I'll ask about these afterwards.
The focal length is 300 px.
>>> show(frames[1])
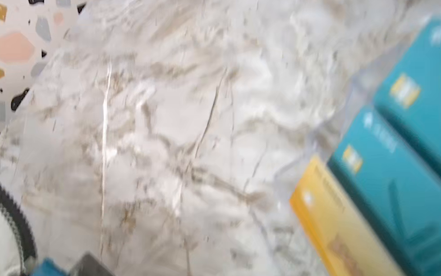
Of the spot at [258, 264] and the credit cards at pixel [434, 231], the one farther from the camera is the spot at [258, 264].
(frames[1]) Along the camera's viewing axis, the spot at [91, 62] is 419 millimeters out.
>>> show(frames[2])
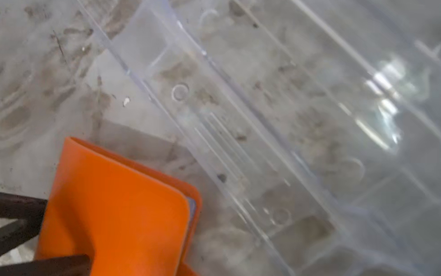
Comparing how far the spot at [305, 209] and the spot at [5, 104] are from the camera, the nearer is the spot at [305, 209].
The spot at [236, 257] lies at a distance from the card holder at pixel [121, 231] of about 47 millimeters.
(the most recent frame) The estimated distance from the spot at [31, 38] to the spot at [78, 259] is 116 millimeters.
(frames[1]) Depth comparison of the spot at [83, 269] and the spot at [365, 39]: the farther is the spot at [365, 39].
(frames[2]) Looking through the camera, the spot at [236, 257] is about 121 millimeters away.
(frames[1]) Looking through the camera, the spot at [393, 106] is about 154 millimeters away.
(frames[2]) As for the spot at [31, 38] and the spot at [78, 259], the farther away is the spot at [31, 38].
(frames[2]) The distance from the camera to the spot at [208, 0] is 133 millimeters.
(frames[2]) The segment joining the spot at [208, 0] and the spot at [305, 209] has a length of 87 millimeters.
